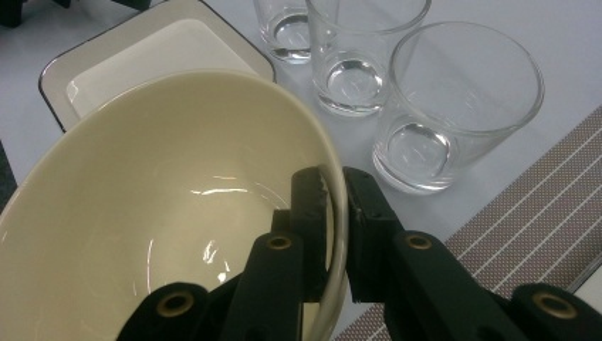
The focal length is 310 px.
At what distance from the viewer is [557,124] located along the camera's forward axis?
0.23 meters

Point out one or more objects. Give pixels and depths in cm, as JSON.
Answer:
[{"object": "cream bowl", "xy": [163, 213], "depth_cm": 14.3}]

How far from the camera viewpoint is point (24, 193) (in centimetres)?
9.2

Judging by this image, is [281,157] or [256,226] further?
[256,226]

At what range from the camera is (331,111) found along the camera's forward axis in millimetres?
243

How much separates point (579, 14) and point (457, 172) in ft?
0.79

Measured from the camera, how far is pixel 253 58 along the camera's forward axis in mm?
250

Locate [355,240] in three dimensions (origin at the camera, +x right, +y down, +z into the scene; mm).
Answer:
(14, 17, 76)

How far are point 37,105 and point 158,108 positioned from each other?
0.23 metres

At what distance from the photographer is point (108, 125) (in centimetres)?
10.6

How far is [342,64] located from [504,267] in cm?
16.0

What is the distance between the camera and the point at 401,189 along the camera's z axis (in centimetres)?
21.2

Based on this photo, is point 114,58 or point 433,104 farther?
point 114,58

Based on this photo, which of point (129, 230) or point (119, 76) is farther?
point (119, 76)

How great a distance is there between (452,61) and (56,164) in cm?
20.1

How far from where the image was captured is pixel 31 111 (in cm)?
25.7

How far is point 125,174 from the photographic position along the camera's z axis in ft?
0.41

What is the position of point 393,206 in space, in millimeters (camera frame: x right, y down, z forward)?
(63, 25, 209)
